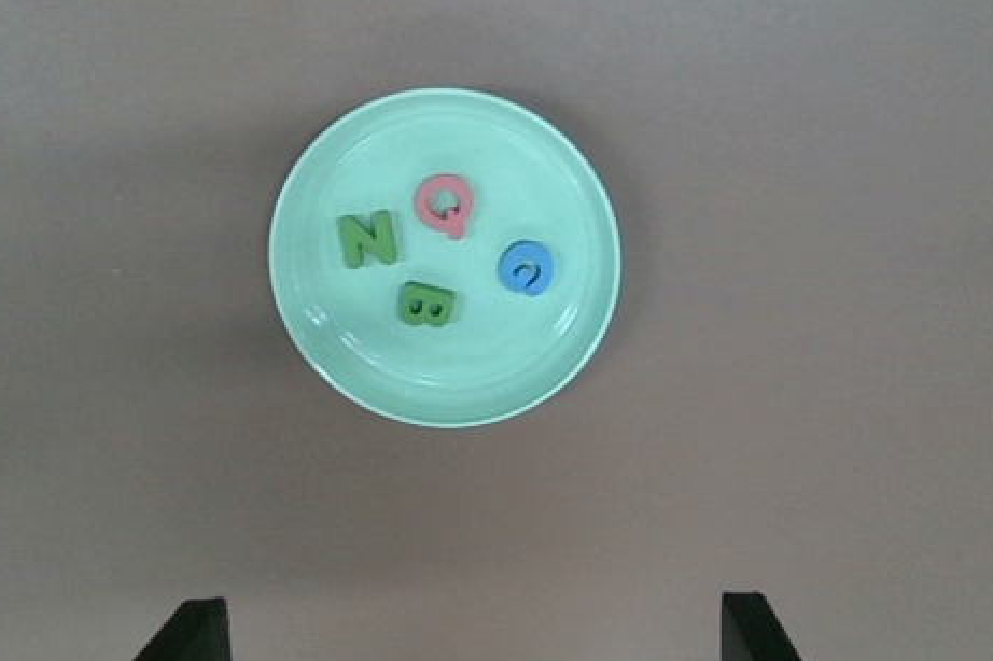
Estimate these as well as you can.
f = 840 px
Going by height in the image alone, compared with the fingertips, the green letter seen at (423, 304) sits higher.
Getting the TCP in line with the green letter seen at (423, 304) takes 4.9 centimeters to the left and 2.3 centimeters up.
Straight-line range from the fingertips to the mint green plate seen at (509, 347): 34.6 centimeters.
